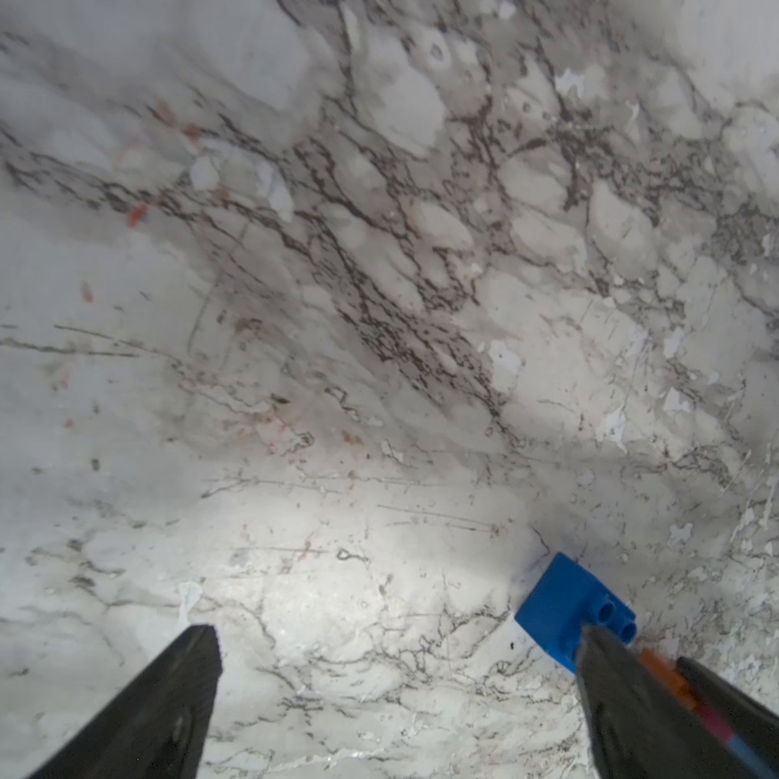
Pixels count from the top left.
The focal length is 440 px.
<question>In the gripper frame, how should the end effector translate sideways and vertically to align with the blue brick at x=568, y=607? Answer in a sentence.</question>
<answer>Aligning the claw with the blue brick at x=568, y=607 in the gripper frame takes 69 millimetres right and 58 millimetres down.</answer>
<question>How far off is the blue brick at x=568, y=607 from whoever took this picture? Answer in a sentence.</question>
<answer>From the lens, the blue brick at x=568, y=607 is about 171 millimetres away.</answer>
